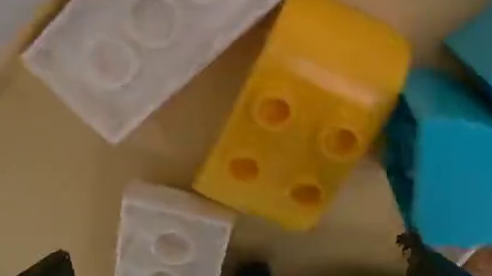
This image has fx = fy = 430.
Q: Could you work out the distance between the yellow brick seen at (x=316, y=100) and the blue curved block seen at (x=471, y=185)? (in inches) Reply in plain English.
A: The straight-line distance between the yellow brick seen at (x=316, y=100) and the blue curved block seen at (x=471, y=185) is 1.4 in.
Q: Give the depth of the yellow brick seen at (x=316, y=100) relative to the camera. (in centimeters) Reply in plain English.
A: The z-distance from the camera to the yellow brick seen at (x=316, y=100) is 9.7 cm.
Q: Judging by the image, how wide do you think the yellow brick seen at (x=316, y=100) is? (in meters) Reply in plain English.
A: Side to side, the width of the yellow brick seen at (x=316, y=100) is about 0.031 m.
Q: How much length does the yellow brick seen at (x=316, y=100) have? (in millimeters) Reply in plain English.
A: Based on the photo, the length of the yellow brick seen at (x=316, y=100) is estimated at 56 mm.
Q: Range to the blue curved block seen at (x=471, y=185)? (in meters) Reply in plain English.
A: The blue curved block seen at (x=471, y=185) appears at a camera distance of 0.088 m.
